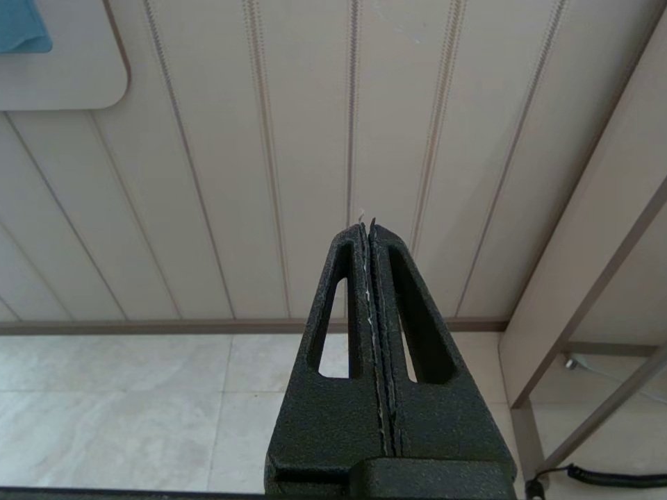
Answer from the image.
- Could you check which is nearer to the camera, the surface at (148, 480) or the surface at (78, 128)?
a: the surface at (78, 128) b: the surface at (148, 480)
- a: the surface at (78, 128)
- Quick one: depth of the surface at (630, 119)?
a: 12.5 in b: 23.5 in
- b: 23.5 in
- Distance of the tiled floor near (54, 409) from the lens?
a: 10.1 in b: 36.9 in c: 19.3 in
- b: 36.9 in
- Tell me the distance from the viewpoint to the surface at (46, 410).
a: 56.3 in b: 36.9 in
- b: 36.9 in
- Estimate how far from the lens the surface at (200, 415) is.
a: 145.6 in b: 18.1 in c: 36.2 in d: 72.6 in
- c: 36.2 in
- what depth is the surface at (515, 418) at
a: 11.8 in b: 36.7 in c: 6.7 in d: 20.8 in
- b: 36.7 in
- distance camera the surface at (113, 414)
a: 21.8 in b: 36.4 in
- b: 36.4 in
